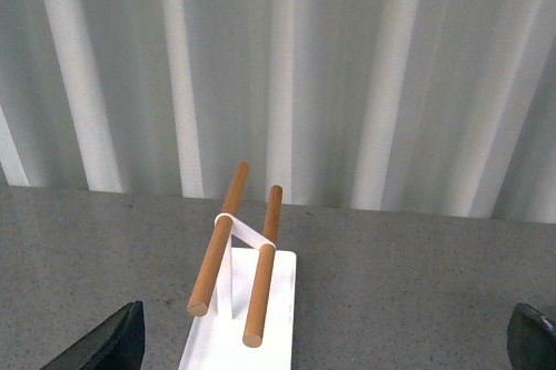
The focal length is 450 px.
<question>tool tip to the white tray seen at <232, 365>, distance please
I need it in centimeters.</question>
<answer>35.3</answer>
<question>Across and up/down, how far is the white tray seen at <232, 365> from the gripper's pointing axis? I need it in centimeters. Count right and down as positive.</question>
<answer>-5.6, 26.2</answer>
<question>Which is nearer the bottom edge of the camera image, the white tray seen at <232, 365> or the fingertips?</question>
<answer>the white tray seen at <232, 365></answer>
